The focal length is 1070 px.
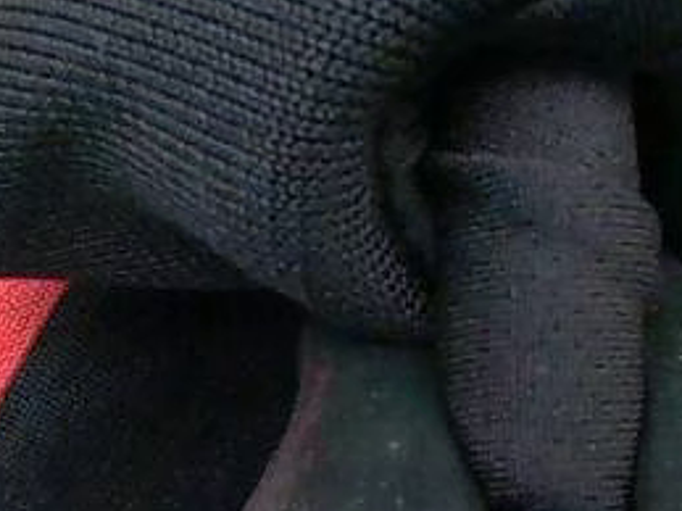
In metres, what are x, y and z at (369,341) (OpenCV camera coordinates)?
(0.002, 0.006, 0.071)

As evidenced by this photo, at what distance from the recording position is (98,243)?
0.079m

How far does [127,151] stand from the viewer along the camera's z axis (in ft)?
0.230

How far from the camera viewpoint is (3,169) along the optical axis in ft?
0.240

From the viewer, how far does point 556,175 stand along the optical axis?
6.8 centimetres

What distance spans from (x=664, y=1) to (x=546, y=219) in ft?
0.052

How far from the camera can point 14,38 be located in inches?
2.79

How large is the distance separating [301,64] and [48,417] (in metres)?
0.067

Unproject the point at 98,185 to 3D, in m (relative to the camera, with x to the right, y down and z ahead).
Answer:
(-0.016, -0.005, 0.073)

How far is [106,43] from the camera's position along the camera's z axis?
6.8cm

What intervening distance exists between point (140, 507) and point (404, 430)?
0.222 ft

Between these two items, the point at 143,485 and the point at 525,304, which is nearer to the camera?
the point at 525,304

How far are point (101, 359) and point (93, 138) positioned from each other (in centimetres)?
4.8

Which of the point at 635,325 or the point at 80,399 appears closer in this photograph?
the point at 635,325

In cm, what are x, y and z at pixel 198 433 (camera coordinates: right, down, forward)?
(-1.6, 2.0, 11.8)

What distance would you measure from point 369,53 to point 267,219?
0.012m

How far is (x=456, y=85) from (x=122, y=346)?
56 mm

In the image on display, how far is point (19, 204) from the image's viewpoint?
76 mm

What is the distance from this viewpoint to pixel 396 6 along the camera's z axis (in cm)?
6.3

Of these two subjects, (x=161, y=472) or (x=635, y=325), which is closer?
(x=635, y=325)

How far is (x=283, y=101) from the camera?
0.209 feet
